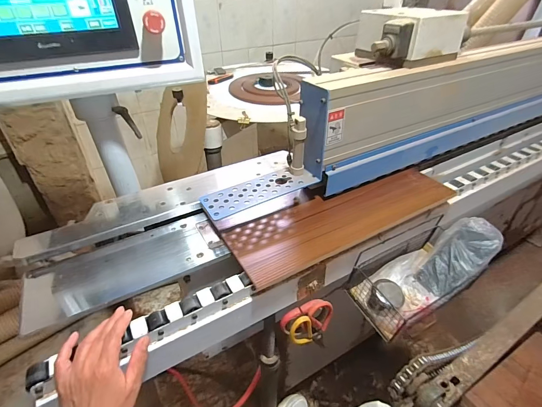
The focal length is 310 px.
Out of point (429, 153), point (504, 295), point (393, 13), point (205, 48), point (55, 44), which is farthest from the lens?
point (205, 48)

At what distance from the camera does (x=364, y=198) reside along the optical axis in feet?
2.203

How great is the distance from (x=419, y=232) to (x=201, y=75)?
22.72 inches

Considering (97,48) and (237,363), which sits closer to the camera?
(97,48)

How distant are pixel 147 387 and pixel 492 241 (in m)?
1.293

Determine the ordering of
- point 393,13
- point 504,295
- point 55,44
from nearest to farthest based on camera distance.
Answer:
1. point 55,44
2. point 393,13
3. point 504,295

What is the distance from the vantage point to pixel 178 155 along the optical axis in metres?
1.252

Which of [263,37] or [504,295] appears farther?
[263,37]

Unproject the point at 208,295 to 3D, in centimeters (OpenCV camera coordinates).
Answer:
(-9.7, 14.4, 48.4)

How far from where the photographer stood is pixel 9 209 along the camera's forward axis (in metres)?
1.711

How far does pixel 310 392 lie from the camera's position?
1231 millimetres

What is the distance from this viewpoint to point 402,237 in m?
0.667

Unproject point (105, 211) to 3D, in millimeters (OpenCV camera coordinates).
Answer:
(-327, 16, 612)

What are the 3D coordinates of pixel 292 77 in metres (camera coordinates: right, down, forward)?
(0.093, -0.548, 1.347)

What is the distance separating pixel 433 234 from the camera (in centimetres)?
73.7

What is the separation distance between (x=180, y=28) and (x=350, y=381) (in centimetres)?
134.2

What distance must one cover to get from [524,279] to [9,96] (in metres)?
2.166

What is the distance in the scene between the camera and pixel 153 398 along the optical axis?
3.964 feet

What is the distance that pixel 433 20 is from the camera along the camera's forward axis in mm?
590

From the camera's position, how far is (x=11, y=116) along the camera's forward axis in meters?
1.534

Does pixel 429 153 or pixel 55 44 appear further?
pixel 429 153

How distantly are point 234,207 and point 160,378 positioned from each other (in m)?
1.111

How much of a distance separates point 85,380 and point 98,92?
0.512 meters
